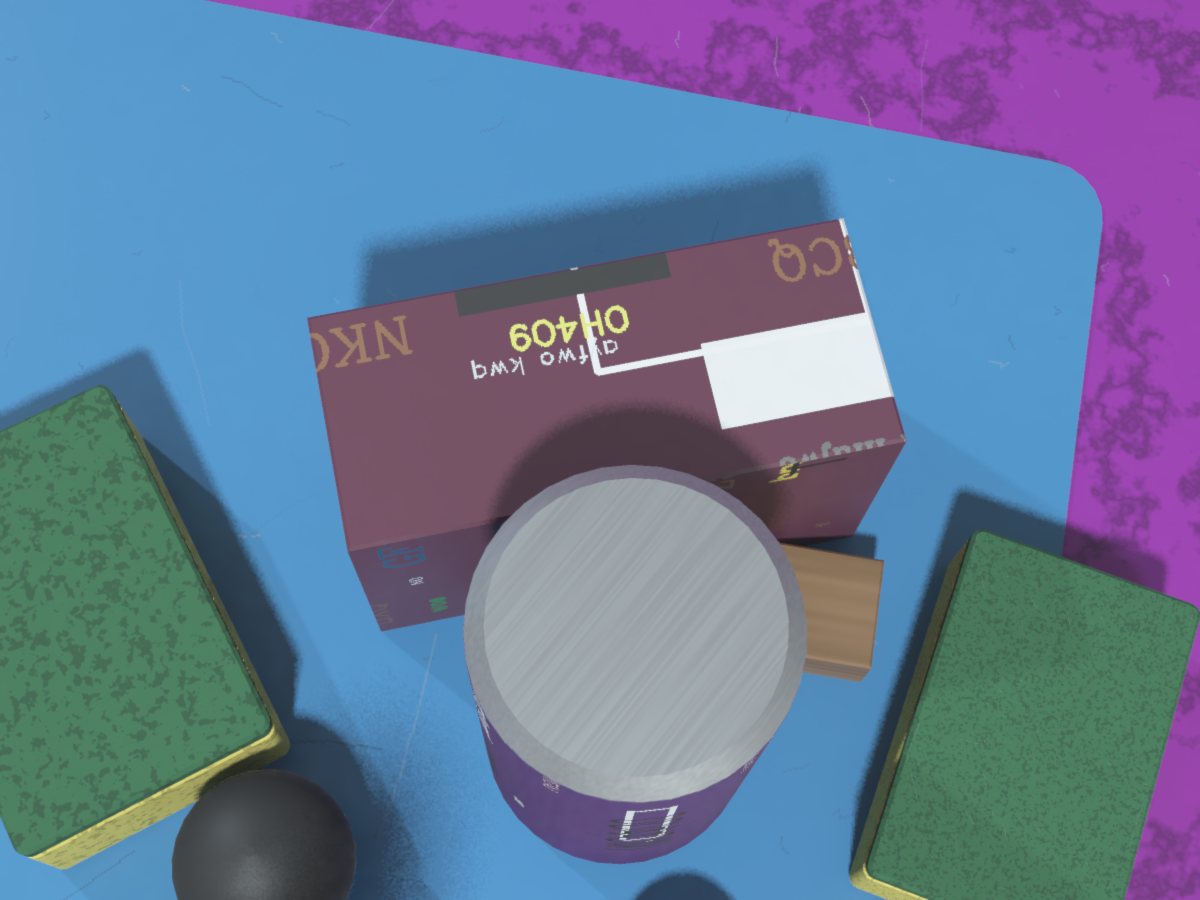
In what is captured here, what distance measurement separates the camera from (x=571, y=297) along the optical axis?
1.330 ft

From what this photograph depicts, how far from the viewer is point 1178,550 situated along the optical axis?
0.473m

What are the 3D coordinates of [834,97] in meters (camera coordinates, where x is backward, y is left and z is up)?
(-0.514, -0.068, 0.102)

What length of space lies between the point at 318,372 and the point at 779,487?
0.108 metres

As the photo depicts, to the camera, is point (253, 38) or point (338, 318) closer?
point (338, 318)

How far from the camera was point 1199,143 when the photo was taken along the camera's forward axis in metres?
0.512

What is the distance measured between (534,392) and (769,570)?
0.270ft

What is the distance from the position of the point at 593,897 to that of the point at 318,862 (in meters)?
0.073

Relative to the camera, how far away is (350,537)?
1.266ft

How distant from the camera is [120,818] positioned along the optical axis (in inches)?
16.48

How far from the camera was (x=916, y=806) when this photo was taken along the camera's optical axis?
1.369 ft

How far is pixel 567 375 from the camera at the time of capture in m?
0.399

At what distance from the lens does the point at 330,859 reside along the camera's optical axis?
40.7cm

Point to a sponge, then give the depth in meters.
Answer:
(1027, 733), 0.423 meters

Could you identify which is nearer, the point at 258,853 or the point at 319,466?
the point at 258,853

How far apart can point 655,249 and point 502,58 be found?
75mm

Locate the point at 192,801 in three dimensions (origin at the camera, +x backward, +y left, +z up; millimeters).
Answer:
(-440, 101, -87)

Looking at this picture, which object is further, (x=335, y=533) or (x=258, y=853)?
(x=335, y=533)
